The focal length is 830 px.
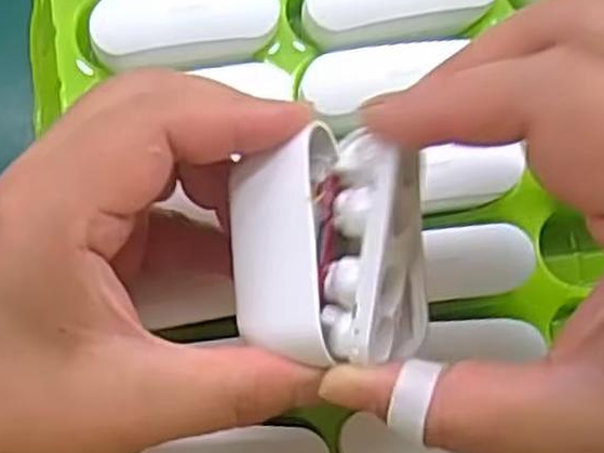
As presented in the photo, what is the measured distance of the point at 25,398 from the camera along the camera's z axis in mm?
208

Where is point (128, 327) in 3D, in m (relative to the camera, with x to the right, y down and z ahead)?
(-0.046, 0.026, 0.215)

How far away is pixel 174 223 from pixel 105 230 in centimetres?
5.4

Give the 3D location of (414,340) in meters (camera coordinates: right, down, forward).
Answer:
(0.030, 0.032, 0.238)

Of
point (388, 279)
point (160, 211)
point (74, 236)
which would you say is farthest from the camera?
point (160, 211)

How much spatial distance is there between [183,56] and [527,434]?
174mm

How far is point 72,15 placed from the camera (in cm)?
30.2

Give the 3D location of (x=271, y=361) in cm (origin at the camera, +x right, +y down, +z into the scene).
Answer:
(-0.8, 3.6, 22.4)

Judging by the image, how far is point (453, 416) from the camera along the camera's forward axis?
208 mm

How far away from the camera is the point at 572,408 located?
0.201 meters

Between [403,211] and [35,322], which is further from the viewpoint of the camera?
[403,211]

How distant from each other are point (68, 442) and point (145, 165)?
76 mm

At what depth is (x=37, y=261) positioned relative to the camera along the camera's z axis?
20.3 centimetres

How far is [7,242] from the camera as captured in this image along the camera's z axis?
0.672 feet

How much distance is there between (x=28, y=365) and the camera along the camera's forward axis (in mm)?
207

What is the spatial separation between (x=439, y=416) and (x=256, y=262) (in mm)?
63

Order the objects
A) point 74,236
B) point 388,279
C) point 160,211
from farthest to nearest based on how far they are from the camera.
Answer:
point 160,211
point 388,279
point 74,236

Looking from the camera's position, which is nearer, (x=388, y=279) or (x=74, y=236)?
(x=74, y=236)

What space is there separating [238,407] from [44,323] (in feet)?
0.183

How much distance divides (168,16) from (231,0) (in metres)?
0.023

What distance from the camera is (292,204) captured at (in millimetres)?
228

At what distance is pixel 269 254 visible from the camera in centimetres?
23.0
